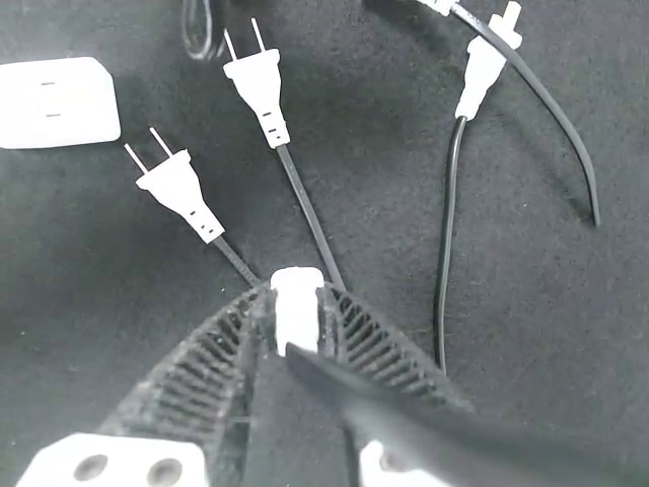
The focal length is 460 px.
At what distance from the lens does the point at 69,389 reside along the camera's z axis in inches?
7.86

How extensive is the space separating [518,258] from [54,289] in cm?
21.0

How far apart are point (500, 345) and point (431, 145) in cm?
10.1

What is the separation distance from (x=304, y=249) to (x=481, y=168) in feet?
0.30

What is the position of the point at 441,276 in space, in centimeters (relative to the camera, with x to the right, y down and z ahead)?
(5.8, 1.9, 21.6)

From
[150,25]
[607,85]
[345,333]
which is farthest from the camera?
[607,85]

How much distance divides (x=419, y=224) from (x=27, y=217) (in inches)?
6.71

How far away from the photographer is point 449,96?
8.43 inches

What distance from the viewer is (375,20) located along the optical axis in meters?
0.21

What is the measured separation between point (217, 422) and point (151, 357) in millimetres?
134

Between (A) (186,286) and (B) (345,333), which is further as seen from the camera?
(A) (186,286)

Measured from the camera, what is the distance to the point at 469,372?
22.1 centimetres

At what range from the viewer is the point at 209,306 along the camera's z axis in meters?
0.20

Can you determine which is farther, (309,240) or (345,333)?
(309,240)

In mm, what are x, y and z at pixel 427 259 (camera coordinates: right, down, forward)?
(51, 11, 217)

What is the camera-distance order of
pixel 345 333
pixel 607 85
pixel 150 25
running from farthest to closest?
1. pixel 607 85
2. pixel 150 25
3. pixel 345 333

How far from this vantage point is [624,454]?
0.23 meters

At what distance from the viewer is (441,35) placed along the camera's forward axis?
0.21 metres

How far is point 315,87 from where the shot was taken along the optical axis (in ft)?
0.68

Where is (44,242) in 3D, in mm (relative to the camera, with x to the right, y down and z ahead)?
(-116, 3, 196)

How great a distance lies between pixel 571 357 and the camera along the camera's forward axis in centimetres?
22.8

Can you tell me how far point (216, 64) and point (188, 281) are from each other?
96 millimetres

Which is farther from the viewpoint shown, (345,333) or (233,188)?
(233,188)
